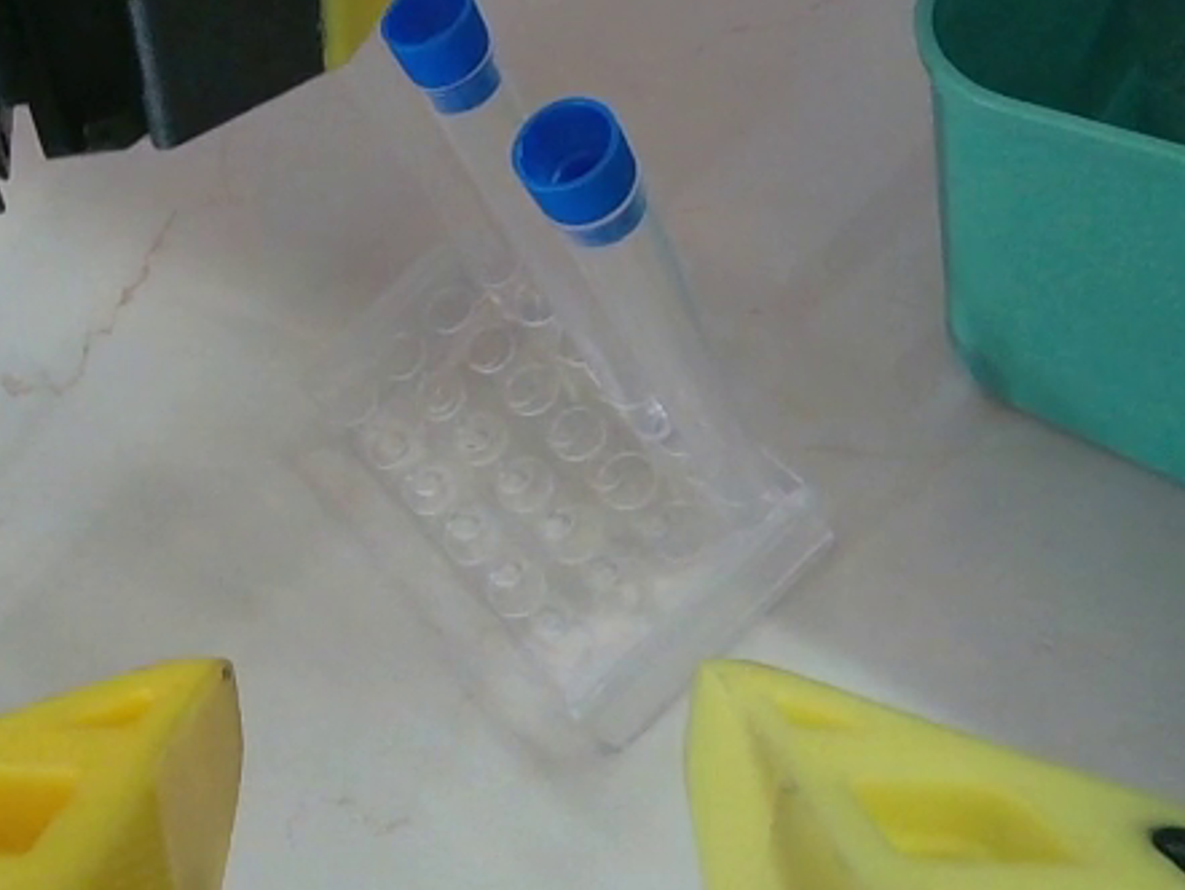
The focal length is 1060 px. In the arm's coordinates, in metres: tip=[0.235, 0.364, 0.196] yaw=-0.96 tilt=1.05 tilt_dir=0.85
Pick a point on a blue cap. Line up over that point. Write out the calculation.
Blue cap: at (435, 28)
Going straight down, the gripper lands at: (762, 864)
Error right in the picture ≈ -0.013 m
Error up in the picture ≈ 0.110 m
Picture right, in the arm's axes = (cos(yaw), sin(yaw)) = (cos(-0.96), sin(-0.96)) = (0.574, -0.819)
Picture up, in the arm's axes = (-sin(yaw), cos(yaw)) = (0.819, 0.574)
Move = error right * picture right + error up * picture up = -0.013 * (0.574, -0.819) + 0.110 * (0.819, 0.574) = (0.083, 0.074) m
Target = tip + move = (0.235, 0.364) + (0.083, 0.074) = (0.318, 0.438) m
Distance to move = sqrt(0.083^2 + 0.074^2) = 0.111 m
Already lined up (within 0.02 m)? 0.111 >= 0.02, so no
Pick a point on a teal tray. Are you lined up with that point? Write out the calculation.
Teal tray: at (1127, 269)
Going straight down, the gripper lands at: (762, 864)
Error right in the picture ≈ 0.085 m
Error up in the picture ≈ 0.082 m
Picture right, in the arm's axes = (cos(yaw), sin(yaw)) = (cos(-0.96), sin(-0.96)) = (0.574, -0.819)
Picture up, in the arm's axes = (-sin(yaw), cos(yaw)) = (0.819, 0.574)
Move = error right * picture right + error up * picture up = 0.085 * (0.574, -0.819) + 0.082 * (0.819, 0.574) = (0.116, -0.023) m
Target = tip + move = (0.235, 0.364) + (0.116, -0.023) = (0.351, 0.341) m
Distance to move = sqrt(0.116^2 + (-0.023)^2) = 0.118 m
Lined up (within 0.02 m)? 0.118 >= 0.02, so no
